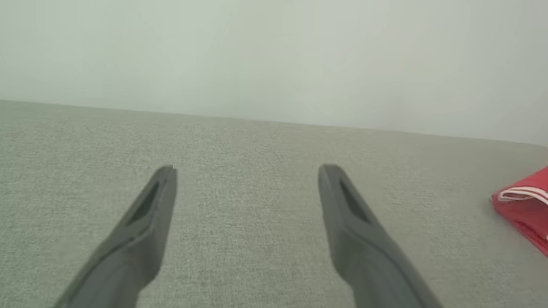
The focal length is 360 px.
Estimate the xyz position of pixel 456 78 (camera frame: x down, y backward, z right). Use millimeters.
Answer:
(-137, -671, 330)

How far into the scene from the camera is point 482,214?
1.095 feet

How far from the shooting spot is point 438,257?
26.6 centimetres

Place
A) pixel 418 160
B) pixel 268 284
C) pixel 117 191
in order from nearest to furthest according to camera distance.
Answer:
pixel 268 284 → pixel 117 191 → pixel 418 160

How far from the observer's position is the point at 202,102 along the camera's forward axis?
568 mm

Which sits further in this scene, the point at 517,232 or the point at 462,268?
the point at 517,232

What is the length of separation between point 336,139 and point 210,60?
0.243 m

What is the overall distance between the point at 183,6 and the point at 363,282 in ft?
1.632

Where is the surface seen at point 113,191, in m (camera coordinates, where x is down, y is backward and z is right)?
(0.027, -0.245, -0.116)

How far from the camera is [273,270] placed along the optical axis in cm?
21.8

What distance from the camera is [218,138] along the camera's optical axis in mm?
357

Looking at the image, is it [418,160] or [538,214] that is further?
[418,160]

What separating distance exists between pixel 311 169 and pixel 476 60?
1.631 feet

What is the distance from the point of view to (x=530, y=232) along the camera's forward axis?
320 millimetres

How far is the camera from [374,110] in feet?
2.163

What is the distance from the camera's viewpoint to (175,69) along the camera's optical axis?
531 mm

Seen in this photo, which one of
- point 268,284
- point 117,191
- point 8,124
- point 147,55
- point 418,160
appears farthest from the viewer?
point 147,55

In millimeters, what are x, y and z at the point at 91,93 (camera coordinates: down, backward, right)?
(-93, -513, -275)

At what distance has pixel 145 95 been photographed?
0.537 metres

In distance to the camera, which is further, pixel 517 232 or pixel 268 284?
pixel 517 232

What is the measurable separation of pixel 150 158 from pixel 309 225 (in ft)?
0.467

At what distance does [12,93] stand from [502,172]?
66.3 cm
